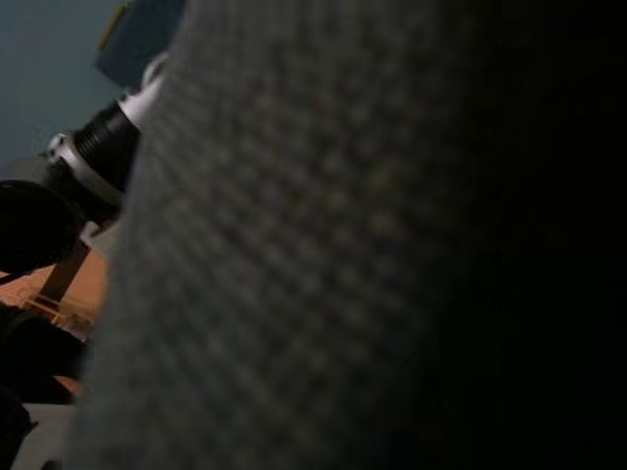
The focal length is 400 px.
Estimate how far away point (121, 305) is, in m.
0.07
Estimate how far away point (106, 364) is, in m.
0.06
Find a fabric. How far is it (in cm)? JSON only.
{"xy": [366, 276], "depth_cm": 5.2}
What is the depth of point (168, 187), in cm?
6.5
